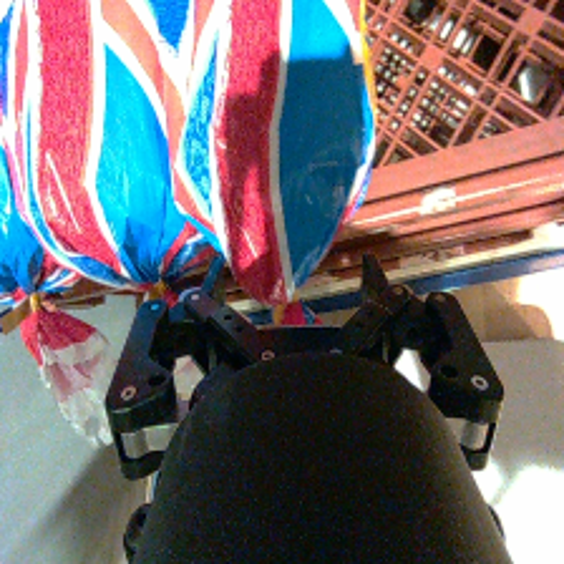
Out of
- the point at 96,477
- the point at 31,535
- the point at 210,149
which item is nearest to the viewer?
the point at 210,149

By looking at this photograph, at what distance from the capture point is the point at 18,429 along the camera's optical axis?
1.250 feet

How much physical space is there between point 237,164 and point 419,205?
134mm

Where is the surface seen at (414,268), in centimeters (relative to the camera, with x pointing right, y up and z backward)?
(20.1, 1.3, -50.8)

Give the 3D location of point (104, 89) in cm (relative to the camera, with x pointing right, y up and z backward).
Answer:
(-8.1, 6.7, -15.9)

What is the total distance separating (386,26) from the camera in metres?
0.249

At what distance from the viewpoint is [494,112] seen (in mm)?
222

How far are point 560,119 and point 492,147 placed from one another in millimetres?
39

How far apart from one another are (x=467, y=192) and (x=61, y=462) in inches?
20.46

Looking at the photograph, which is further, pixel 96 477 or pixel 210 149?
pixel 96 477

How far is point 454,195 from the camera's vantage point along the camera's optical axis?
0.709 feet

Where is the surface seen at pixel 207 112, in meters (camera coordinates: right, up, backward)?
(-0.029, 0.052, -0.142)

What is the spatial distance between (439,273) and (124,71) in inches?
18.78

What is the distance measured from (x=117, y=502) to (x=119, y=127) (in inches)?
23.56

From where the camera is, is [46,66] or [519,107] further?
[519,107]

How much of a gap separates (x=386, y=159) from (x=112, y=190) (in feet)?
0.581

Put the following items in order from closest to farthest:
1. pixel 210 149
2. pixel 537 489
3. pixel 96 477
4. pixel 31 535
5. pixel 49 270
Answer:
pixel 210 149 < pixel 537 489 < pixel 49 270 < pixel 31 535 < pixel 96 477

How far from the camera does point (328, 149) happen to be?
0.483 feet

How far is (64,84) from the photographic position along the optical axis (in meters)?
0.157

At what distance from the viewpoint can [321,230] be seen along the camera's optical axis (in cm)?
15.9

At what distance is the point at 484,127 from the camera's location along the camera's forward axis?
22.6 cm

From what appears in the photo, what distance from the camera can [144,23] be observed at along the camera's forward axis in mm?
166

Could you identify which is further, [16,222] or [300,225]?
[16,222]
